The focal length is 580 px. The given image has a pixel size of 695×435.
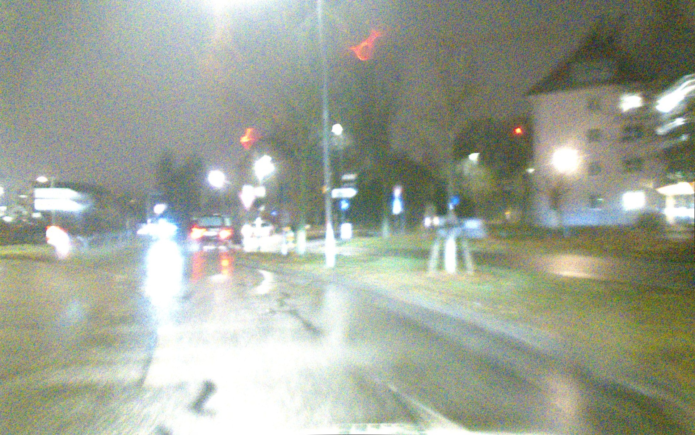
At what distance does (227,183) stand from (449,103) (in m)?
15.6

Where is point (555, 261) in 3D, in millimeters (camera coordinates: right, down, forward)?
(5965, 1331, 17204)

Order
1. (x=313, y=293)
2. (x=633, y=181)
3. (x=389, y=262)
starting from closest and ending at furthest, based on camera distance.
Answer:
(x=313, y=293), (x=389, y=262), (x=633, y=181)

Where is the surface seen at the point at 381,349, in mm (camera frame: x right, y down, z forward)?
(345, 1556, 7030)

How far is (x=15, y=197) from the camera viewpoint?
27.3 meters

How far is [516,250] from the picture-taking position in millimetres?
21777

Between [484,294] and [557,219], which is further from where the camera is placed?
[557,219]

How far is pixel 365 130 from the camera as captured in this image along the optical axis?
21596mm

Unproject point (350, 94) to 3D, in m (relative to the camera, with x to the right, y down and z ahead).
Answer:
(-0.09, -4.17, 21.47)

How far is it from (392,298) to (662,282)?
223 inches

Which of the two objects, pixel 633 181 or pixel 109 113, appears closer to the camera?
pixel 109 113

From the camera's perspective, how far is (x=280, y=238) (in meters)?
27.6

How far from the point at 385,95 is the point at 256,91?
13.7 metres

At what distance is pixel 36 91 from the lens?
27.3 meters

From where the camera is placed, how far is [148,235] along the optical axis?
259 ft

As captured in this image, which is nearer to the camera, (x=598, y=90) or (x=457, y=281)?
(x=457, y=281)

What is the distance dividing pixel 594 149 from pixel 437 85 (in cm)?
4170

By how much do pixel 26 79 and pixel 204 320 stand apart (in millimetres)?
23458

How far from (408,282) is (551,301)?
11.9 feet

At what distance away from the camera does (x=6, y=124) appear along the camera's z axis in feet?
88.6

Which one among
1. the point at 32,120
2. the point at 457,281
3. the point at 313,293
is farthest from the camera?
the point at 32,120

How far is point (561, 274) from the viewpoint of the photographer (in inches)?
547

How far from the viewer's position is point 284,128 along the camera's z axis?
22.8 meters
